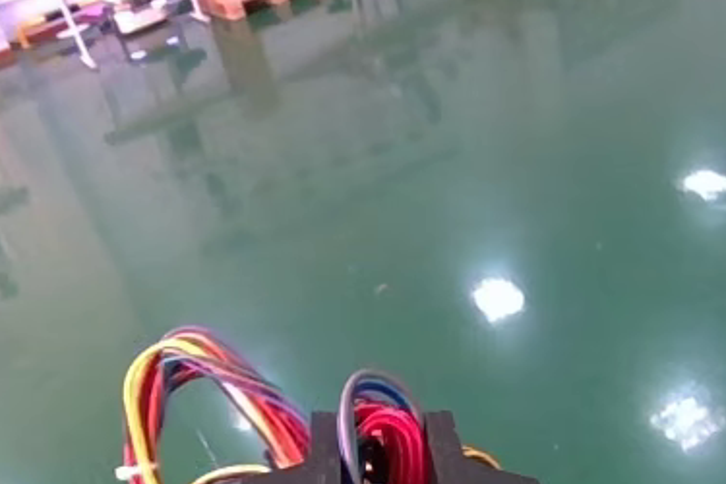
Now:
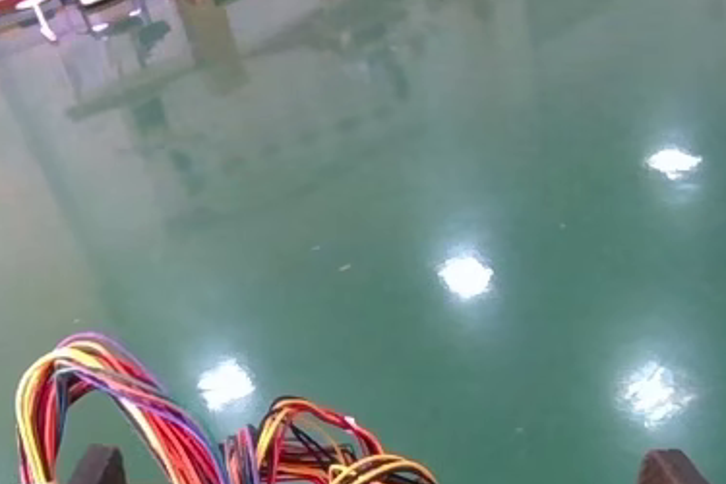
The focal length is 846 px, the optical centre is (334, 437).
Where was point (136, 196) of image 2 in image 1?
[173, 219]
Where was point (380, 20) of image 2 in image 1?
[413, 46]
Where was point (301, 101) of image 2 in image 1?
[334, 126]
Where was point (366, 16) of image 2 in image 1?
[399, 42]
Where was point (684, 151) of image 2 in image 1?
[718, 173]
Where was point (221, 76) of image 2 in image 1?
[256, 101]
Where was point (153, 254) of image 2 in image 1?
[190, 275]
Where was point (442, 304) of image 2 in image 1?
[475, 325]
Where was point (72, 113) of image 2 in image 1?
[110, 138]
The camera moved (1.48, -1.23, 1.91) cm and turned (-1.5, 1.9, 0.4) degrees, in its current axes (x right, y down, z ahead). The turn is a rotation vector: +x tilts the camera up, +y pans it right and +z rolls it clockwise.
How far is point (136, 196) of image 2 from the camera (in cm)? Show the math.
Same point in image 1: (173, 219)
Lens distortion: small
With the camera's turn undone = (173, 219) rotated by (1.5, -1.9, -0.4) degrees = (141, 195)
Shift in x = 141 - 136 = 5 px, too small to triangulate
Depth by eye ~ 326.8 cm
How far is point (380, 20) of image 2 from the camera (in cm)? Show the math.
Same point in image 1: (413, 46)
Lens distortion: small
With the camera's turn undone = (413, 46) rotated by (1.5, -1.9, -0.4) degrees = (383, 19)
Shift in x = 383 - 380 = 3 px, too small to triangulate
Depth by eye ~ 416.9 cm
